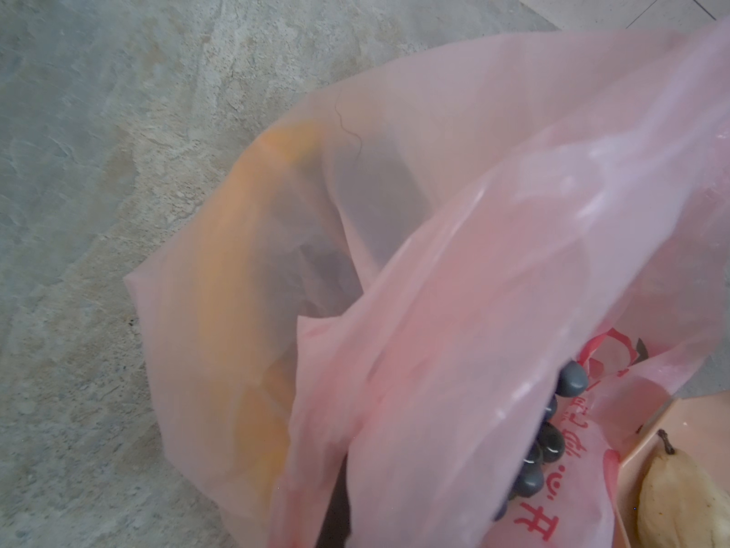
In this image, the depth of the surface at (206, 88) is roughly 0.18 m.
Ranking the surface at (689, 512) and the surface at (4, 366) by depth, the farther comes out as the surface at (689, 512).
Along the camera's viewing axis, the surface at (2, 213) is 0.13 m out.
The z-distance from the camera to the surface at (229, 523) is 0.13 m.
